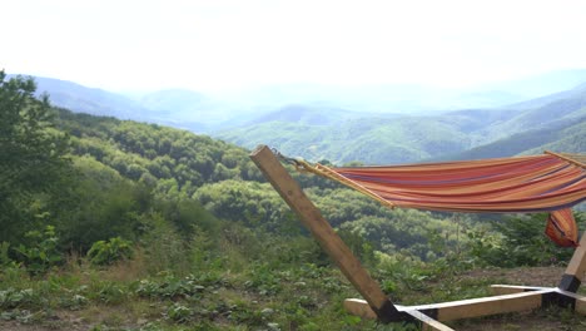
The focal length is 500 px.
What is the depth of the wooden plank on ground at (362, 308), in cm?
373.2
